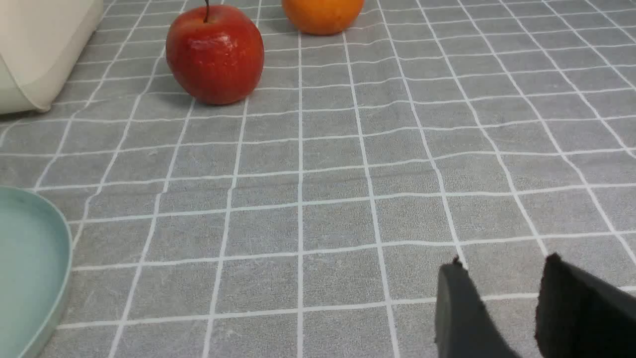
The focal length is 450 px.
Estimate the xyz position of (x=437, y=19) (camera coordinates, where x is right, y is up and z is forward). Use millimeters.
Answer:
(123, 188, 507)

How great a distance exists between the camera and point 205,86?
1.217 feet

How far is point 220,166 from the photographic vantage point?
1.110 feet

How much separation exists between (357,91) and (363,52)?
73 millimetres

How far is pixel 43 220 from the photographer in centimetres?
29.8

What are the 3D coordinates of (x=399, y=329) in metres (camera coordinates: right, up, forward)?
(0.038, -0.074, 0.235)

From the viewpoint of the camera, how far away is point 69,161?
1.152ft

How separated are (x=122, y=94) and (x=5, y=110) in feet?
0.303

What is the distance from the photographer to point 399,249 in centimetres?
27.2

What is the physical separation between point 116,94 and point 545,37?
0.428 meters

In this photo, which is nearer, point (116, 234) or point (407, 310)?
point (407, 310)

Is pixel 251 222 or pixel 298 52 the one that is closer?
pixel 251 222

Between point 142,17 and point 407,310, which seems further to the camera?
point 142,17

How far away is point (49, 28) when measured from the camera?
0.386m

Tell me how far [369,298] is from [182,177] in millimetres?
168

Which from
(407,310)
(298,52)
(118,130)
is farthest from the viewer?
(298,52)

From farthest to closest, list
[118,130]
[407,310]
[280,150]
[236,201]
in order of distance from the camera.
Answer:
1. [118,130]
2. [280,150]
3. [236,201]
4. [407,310]

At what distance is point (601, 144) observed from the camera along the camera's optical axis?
0.335 metres

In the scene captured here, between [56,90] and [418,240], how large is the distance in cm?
33.6

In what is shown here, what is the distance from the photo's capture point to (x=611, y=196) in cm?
29.7

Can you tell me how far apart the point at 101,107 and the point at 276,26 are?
0.702 feet

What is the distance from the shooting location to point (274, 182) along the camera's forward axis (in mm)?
322

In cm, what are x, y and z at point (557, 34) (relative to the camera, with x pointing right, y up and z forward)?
(23.7, 15.8, 46.7)
